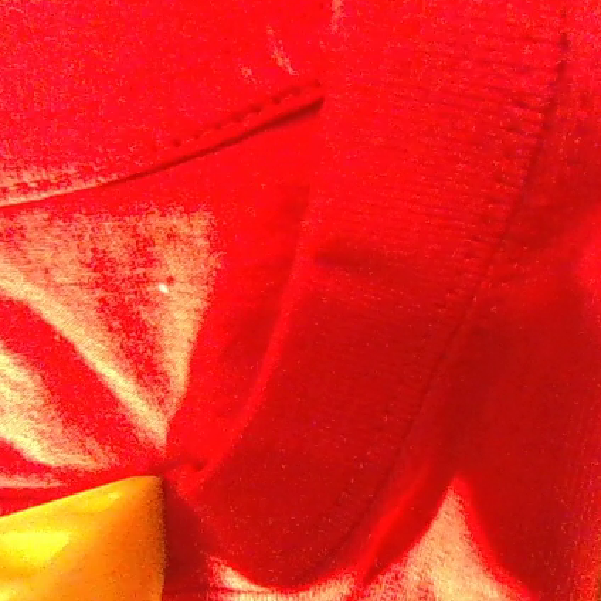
Getting the fingertips onto the red garment at pixel 165,305 requires moving 2.7 cm left, 3.4 cm up and 0.7 cm forward.
